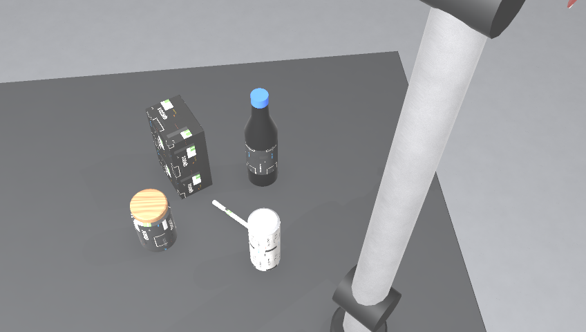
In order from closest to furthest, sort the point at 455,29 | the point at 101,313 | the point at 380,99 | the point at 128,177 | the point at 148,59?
the point at 455,29 < the point at 101,313 < the point at 128,177 < the point at 380,99 < the point at 148,59

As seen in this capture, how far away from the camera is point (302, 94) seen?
1.37 m

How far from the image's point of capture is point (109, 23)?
2.81m

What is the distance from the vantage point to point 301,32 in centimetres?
280.1

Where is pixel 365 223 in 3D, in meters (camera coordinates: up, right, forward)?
(-0.107, 0.137, 1.183)

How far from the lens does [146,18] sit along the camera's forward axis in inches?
111.76

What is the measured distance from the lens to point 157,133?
1122mm

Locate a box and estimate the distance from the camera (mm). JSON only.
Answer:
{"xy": [180, 146], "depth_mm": 1088}

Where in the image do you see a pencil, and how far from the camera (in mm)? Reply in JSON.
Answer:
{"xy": [230, 213], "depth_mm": 1182}

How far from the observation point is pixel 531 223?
224.6cm

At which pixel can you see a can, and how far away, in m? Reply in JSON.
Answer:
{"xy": [264, 238], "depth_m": 1.023}

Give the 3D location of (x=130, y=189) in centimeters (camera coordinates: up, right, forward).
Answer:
(-4.6, -31.4, 121.8)

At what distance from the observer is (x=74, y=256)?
1133 millimetres

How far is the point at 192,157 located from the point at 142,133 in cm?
21.9

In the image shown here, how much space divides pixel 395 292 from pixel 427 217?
30.5 cm

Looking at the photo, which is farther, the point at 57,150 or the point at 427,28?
the point at 57,150

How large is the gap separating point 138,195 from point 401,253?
1.596 feet

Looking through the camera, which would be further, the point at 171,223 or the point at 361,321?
the point at 171,223

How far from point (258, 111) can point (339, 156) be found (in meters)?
0.27

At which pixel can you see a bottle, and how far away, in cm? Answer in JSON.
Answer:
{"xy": [261, 141], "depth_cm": 111.3}

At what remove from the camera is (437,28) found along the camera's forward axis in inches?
20.96
